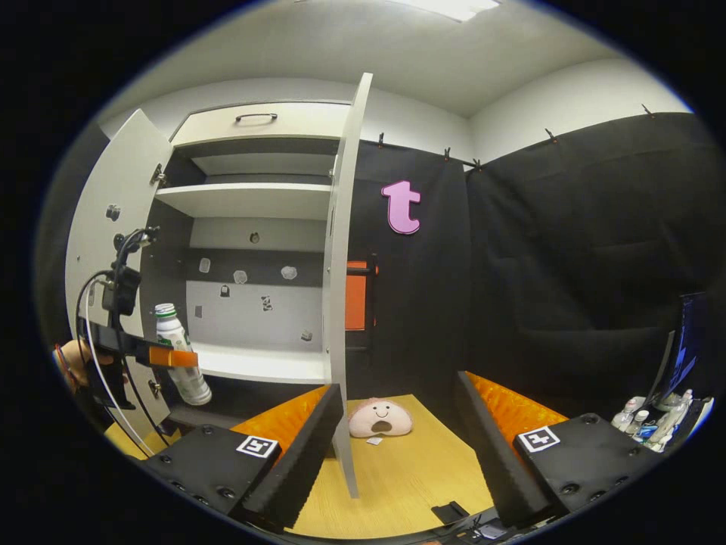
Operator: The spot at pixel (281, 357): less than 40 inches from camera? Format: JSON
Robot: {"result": true}
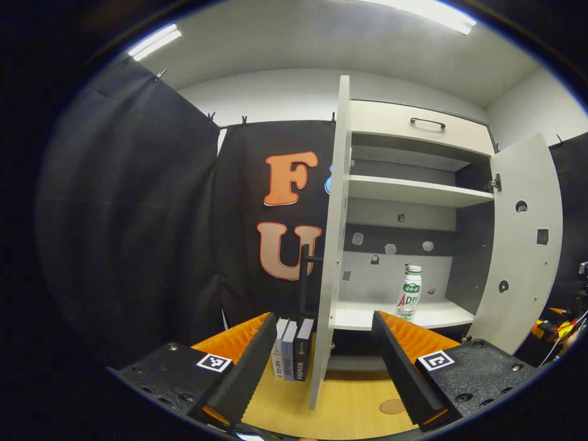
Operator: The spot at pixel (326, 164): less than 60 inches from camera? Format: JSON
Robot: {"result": true}
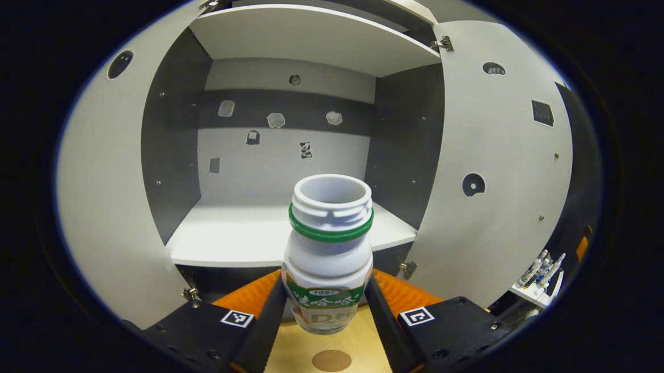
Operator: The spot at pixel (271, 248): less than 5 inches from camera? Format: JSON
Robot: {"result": false}
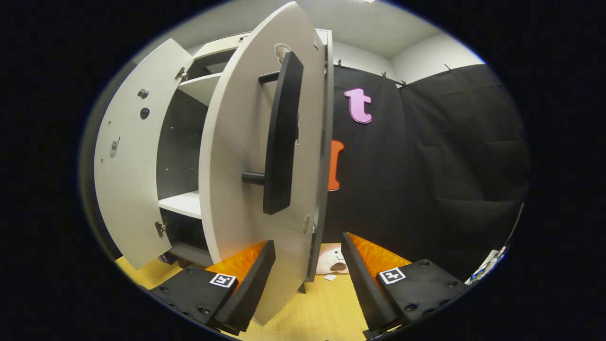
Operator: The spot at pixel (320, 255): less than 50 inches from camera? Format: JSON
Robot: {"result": true}
